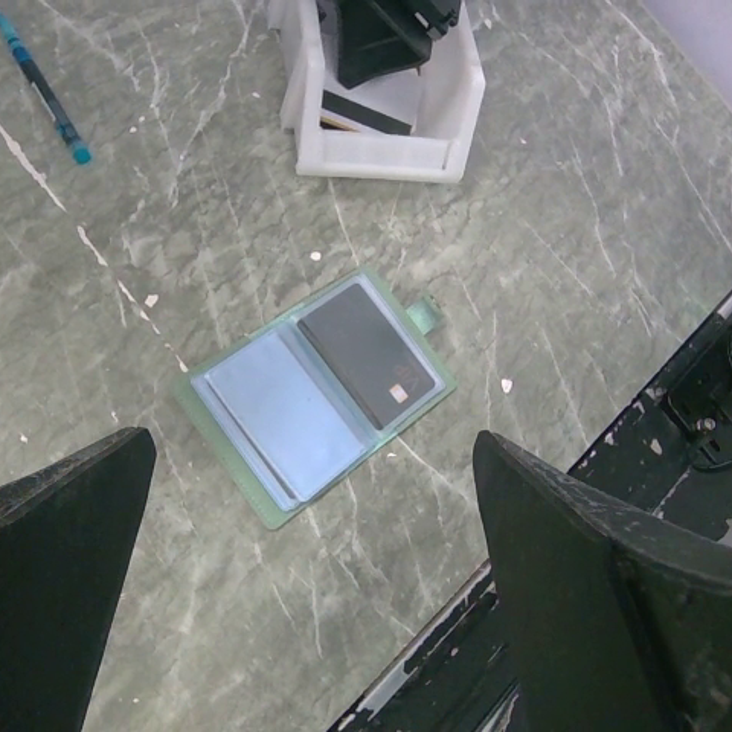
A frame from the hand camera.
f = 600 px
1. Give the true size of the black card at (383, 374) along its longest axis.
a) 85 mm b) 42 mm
a
